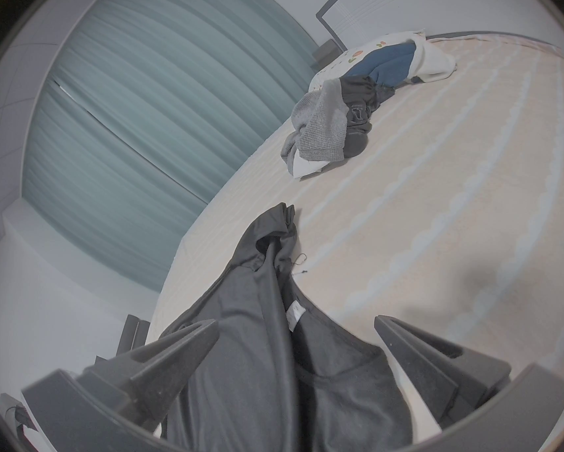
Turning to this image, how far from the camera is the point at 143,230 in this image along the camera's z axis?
5.103 feet

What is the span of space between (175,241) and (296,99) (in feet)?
5.95

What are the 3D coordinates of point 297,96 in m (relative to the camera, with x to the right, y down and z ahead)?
(0.121, -1.087, 1.245)

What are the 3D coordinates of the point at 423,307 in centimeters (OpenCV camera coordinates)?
(10.9, 6.2, 9.7)

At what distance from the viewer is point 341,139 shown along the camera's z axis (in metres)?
0.25

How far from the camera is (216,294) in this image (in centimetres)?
33.3

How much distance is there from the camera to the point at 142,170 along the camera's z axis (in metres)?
1.26

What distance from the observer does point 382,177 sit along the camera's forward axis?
20.2cm

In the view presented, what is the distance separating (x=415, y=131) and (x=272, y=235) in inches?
10.78

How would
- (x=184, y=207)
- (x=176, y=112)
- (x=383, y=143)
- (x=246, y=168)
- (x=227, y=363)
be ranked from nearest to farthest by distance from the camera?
(x=227, y=363) < (x=383, y=143) < (x=246, y=168) < (x=176, y=112) < (x=184, y=207)

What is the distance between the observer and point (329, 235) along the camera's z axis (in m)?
0.22

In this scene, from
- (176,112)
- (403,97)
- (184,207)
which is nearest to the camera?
(403,97)

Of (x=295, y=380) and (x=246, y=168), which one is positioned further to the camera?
(x=246, y=168)

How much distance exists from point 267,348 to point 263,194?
0.38 meters

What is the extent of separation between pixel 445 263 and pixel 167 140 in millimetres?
1727

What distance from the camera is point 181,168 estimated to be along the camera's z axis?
4.448ft

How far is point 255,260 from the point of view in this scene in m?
0.29

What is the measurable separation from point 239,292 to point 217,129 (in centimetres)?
141.0

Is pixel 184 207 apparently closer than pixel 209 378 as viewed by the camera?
No

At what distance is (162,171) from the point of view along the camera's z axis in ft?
4.34

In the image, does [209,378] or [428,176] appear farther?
[209,378]

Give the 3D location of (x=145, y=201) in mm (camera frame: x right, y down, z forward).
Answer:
(-1325, -252, 1410)

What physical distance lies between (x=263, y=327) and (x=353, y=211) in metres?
0.19
